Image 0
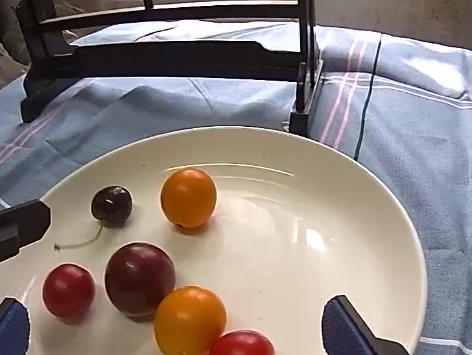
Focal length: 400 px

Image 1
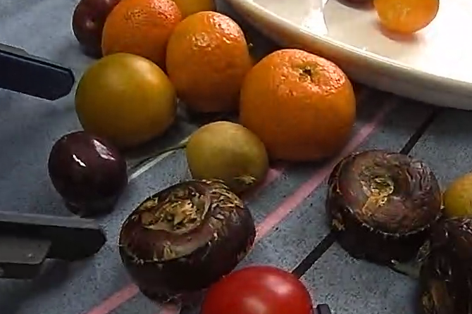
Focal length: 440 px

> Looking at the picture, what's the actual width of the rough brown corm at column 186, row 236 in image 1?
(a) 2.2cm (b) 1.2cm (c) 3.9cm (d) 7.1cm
(c)
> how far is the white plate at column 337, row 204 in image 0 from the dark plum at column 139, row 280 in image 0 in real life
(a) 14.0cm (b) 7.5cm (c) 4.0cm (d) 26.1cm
(a)
